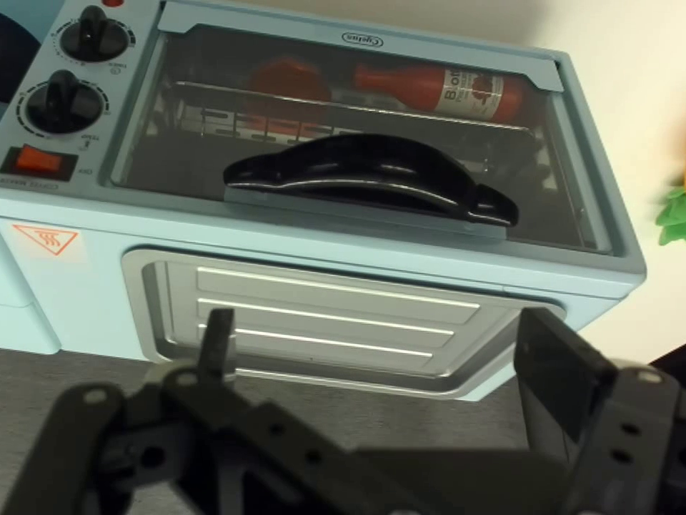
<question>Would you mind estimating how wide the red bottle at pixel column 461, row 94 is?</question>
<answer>2.9cm</answer>
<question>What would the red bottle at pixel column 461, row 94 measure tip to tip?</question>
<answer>10.1cm</answer>
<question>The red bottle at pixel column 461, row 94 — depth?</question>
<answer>31.2cm</answer>
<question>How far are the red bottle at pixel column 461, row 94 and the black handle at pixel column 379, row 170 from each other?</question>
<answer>12.2cm</answer>
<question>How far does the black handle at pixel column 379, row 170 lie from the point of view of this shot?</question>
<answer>22.9cm</answer>
